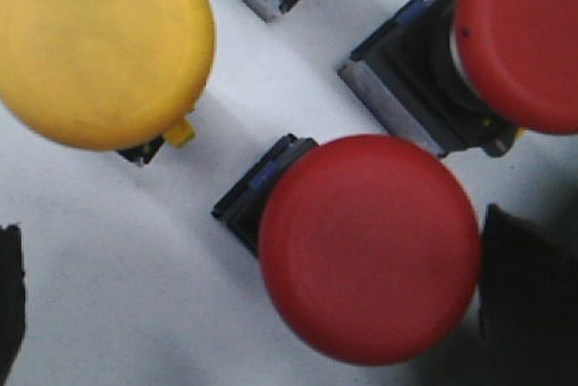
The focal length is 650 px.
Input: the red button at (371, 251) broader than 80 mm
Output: no
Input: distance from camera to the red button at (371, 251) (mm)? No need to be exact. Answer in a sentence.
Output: The camera sees the red button at (371, 251) at a depth of 108 mm.
